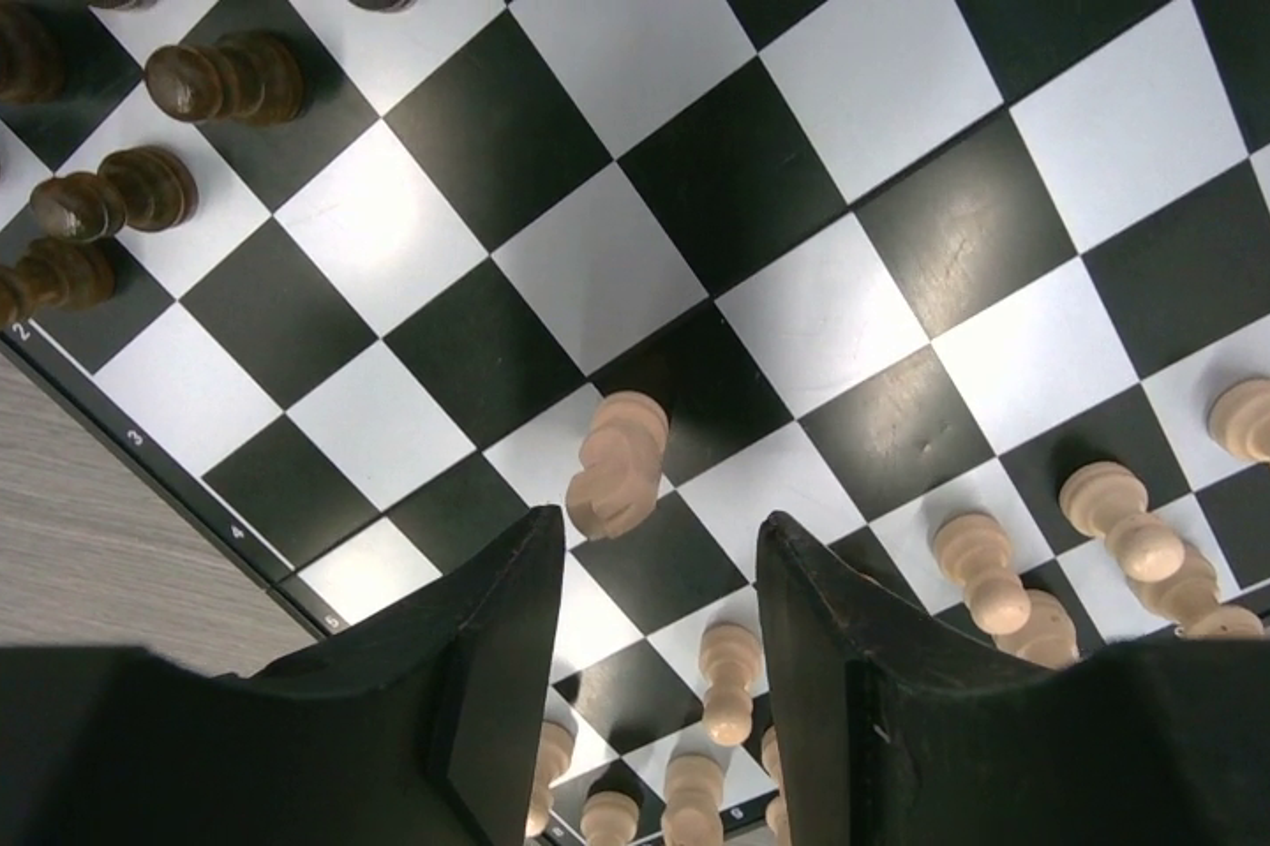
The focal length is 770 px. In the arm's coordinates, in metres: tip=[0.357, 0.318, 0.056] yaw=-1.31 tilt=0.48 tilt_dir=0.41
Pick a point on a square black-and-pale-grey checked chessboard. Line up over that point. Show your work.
Square black-and-pale-grey checked chessboard: pixel (930, 230)
Spot straight below the gripper: (663, 471)
Error right in the image ≈ 0.052 m
Error up in the image ≈ 0.054 m
Image right, in the arm's axes = (cos(yaw), sin(yaw)) = (cos(-1.31), sin(-1.31)) = (0.258, -0.966)
Image up, in the arm's axes = (-sin(yaw), cos(yaw)) = (0.966, 0.258)
Move = error right * image right + error up * image up = 0.052 * (0.258, -0.966) + 0.054 * (0.966, 0.258) = (0.066, -0.036) m
Target = tip + move = (0.357, 0.318) + (0.066, -0.036) = (0.423, 0.282) m
Distance to move = sqrt(0.066^2 + (-0.036)^2) = 0.075 m
Already lined up (within 0.02 m)? 0.075 >= 0.02, so no
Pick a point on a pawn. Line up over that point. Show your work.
Pawn: pixel (1258, 415)
Spot straight below the gripper: (663, 471)
Error right in the image ≈ 0.117 m
Error up in the image ≈ 0.021 m
Image right, in the arm's axes = (cos(yaw), sin(yaw)) = (cos(-1.31), sin(-1.31)) = (0.258, -0.966)
Image up, in the arm's axes = (-sin(yaw), cos(yaw)) = (0.966, 0.258)
Move = error right * image right + error up * image up = 0.117 * (0.258, -0.966) + 0.021 * (0.966, 0.258) = (0.050, -0.108) m
Target = tip + move = (0.357, 0.318) + (0.050, -0.108) = (0.407, 0.210) m
Distance to move = sqrt(0.050^2 + (-0.108)^2) = 0.119 m
Already lined up (within 0.02 m)? 0.119 >= 0.02, so no
